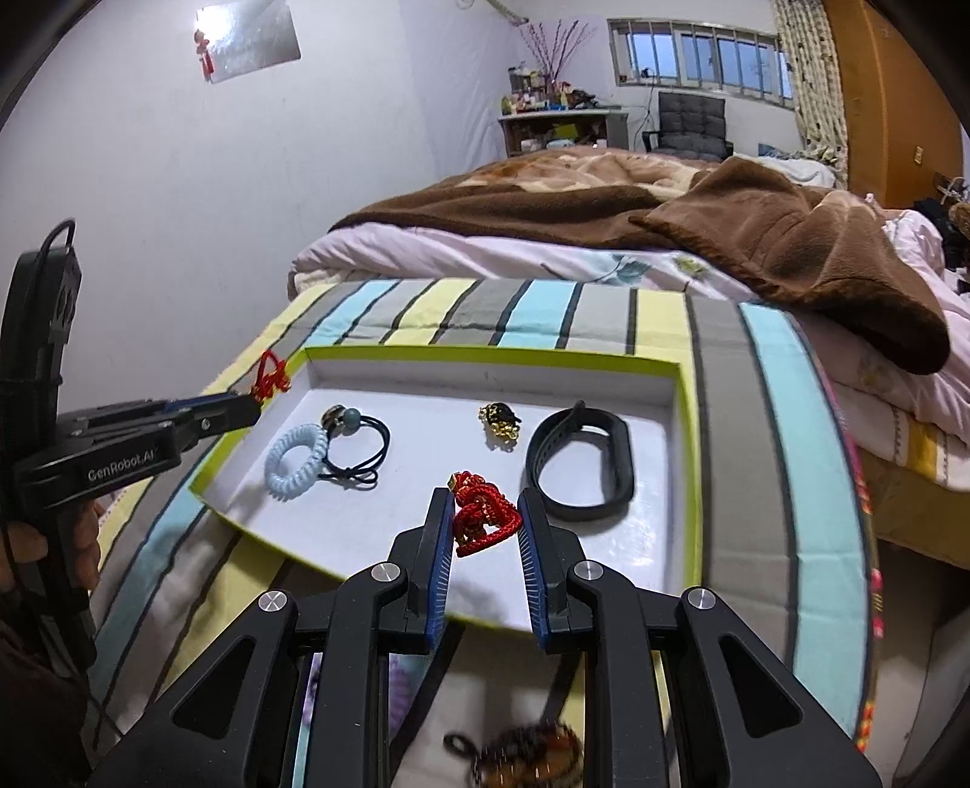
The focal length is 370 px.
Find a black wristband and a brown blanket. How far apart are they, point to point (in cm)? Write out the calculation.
Black wristband: pixel (553, 433), depth ≈ 19.3 cm
Brown blanket: pixel (779, 261), depth ≈ 35.4 cm
Offset across the image ≈ 42.0 cm
Depth offset = 35.4 - 19.3 = 16.1 cm
Distance = sqrt(offset across the image^2 + depth offset^2) = sqrt(42.0^2 + 16.1^2) = 45.0 cm
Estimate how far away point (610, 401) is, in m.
0.219
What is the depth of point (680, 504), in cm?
15.3
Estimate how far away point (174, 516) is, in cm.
21.1
